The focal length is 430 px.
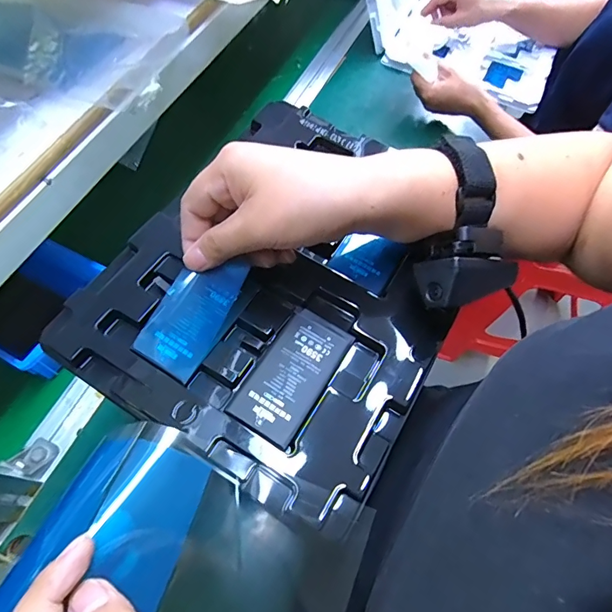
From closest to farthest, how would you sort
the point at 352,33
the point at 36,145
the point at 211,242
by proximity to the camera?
the point at 211,242
the point at 36,145
the point at 352,33

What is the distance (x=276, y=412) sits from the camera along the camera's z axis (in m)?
0.257

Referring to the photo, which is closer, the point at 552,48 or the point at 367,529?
the point at 367,529

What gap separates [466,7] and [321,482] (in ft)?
2.858

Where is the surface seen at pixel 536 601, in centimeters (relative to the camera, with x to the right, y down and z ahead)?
(7.5, 9.6, 13.9)

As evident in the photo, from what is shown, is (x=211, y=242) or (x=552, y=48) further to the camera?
(x=552, y=48)

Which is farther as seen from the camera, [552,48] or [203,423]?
[552,48]

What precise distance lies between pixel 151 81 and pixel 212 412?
0.302 metres

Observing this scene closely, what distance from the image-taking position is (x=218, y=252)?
259mm

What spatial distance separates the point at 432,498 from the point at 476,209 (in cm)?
16.7

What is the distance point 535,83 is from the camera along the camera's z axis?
0.776 metres

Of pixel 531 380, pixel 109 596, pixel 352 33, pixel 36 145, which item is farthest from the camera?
pixel 352 33

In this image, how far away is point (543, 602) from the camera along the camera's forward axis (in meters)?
0.138

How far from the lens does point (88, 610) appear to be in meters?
0.167

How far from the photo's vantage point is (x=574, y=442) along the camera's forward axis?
6.31 inches

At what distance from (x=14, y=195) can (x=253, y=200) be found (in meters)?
0.204

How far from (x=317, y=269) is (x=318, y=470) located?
0.139m

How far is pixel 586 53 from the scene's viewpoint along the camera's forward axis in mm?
627

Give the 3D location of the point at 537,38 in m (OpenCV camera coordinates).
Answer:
(0.444, -0.513, 0.820)

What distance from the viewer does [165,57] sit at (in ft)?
1.281

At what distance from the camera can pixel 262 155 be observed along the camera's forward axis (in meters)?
0.238

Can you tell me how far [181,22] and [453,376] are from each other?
1223 millimetres

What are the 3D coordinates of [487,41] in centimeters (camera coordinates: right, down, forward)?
(35.5, -51.8, 84.0)
